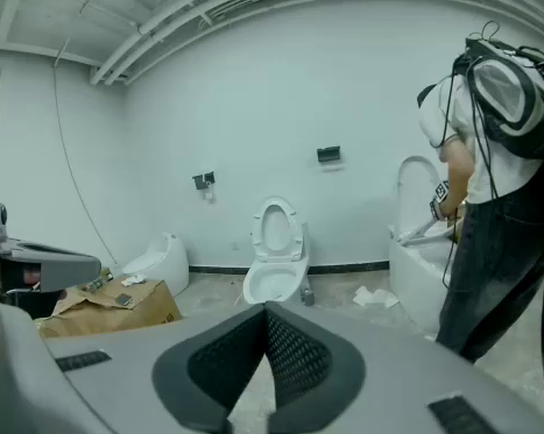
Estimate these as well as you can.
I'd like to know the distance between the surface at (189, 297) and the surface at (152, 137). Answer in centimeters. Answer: 173.7 centimeters
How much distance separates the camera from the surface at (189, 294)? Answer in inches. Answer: 60.7 inches
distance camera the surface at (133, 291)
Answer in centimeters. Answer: 87.2 centimeters
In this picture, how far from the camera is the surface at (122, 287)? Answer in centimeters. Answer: 91.4 centimeters
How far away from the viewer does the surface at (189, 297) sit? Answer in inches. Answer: 59.6 inches
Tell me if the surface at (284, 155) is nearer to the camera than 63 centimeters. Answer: no
